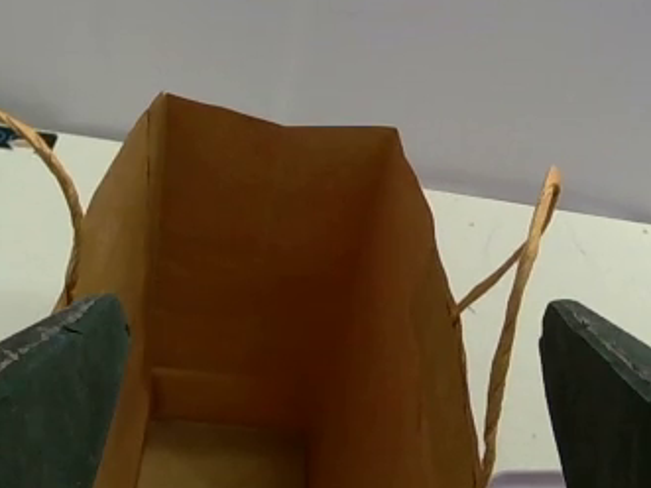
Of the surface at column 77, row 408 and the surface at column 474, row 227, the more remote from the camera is the surface at column 474, row 227.
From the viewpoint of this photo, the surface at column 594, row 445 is 12 cm away.
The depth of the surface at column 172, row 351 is 48 cm.
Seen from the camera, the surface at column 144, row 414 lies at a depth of 50 cm.
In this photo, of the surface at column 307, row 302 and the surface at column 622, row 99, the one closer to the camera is the surface at column 307, row 302.
